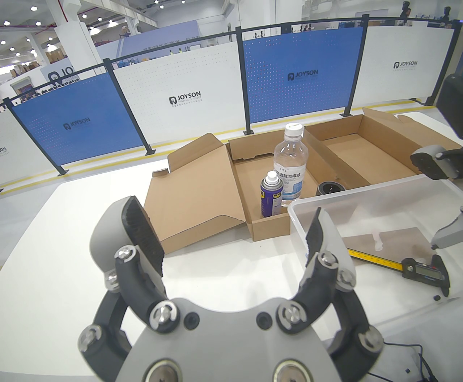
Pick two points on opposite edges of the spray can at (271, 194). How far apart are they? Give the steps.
True span ~ 4.1 cm
Edges: (260, 194), (281, 194)
Span in the image = 281 - 260 = 21 px
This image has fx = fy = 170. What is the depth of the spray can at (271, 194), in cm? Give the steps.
Distance = focal length * true span / span in the image = 170 * 4.1 / 21 = 33.2 cm
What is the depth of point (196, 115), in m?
2.308
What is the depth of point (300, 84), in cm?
215.8
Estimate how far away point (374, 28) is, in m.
1.755
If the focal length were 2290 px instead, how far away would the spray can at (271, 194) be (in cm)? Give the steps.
Distance = focal length * true span / span in the image = 2290 * 4.1 / 21 = 447.1 cm
